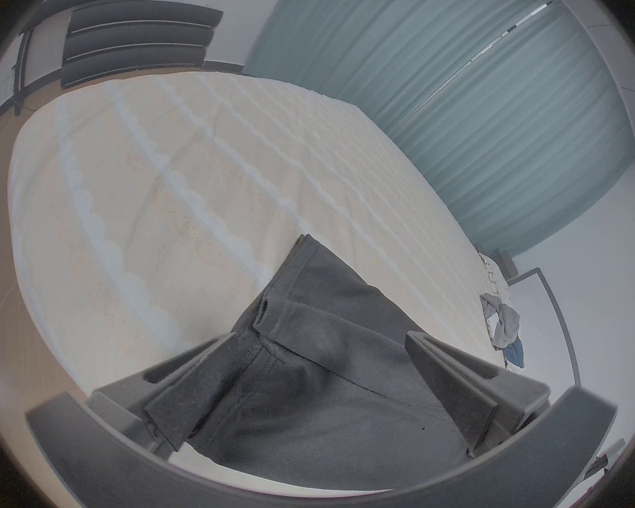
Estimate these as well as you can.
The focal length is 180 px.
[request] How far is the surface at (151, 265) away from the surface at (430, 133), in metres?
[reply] 1.682 metres
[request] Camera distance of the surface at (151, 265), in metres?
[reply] 0.096 metres
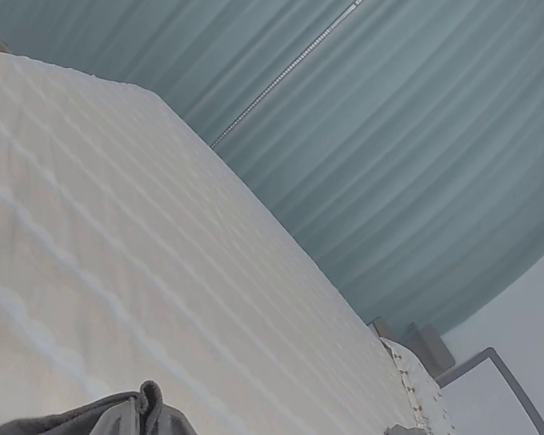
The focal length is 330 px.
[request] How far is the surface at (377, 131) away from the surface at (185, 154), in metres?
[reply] 1.068 metres
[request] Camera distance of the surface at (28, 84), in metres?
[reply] 0.387 metres
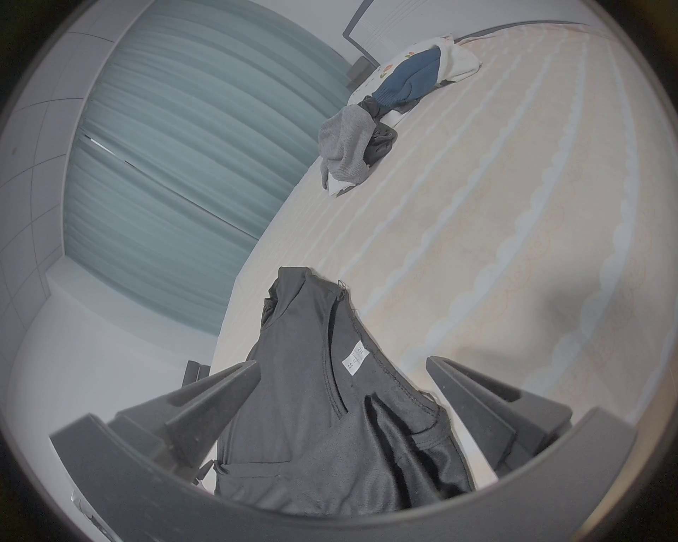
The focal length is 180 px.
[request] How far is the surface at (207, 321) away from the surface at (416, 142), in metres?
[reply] 2.774 metres
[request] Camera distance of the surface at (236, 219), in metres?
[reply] 1.466 metres
